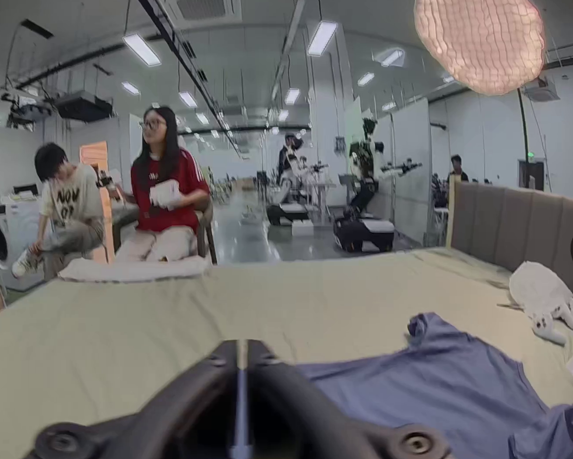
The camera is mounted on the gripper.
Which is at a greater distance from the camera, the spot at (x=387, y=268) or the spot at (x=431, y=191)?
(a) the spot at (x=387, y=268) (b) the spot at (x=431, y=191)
b

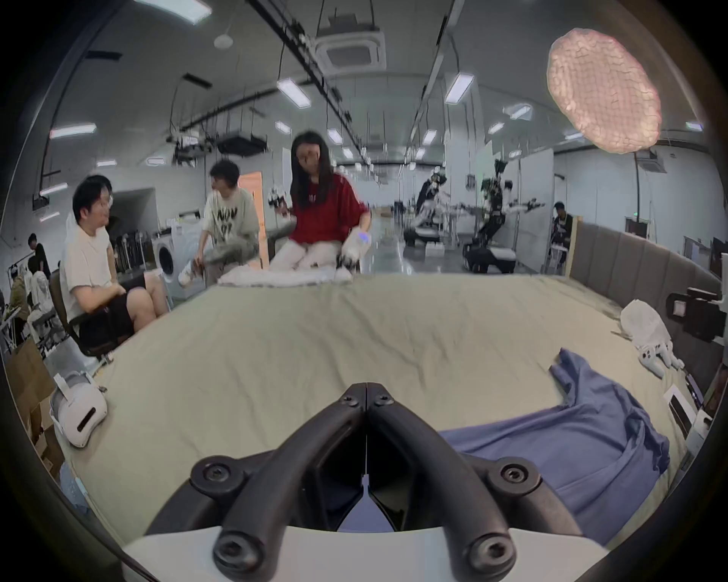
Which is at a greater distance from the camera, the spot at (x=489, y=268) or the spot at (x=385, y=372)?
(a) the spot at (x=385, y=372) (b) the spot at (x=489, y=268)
b

